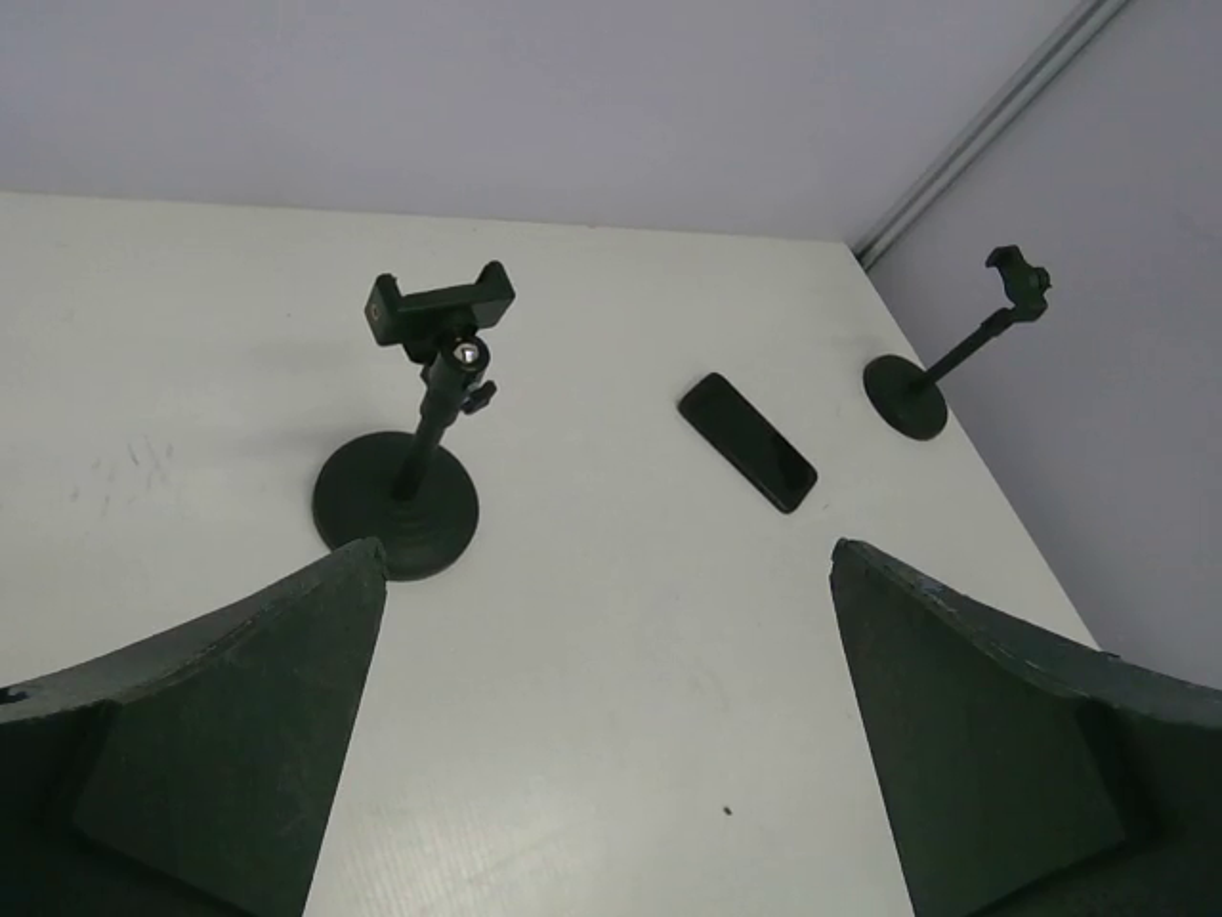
Operator: Longest side of the phone — how long?
Options: 14.7 cm | 7.6 cm
Robot: 14.7 cm
Operator: Straight-line distance, the black stand at pixel (902,390) to the phone at pixel (715,405)?
Options: 54.3 cm | 27.1 cm
Robot: 27.1 cm
Operator: farther from camera: the black stand at pixel (902,390) or the phone?
Options: the phone | the black stand
Robot: the black stand
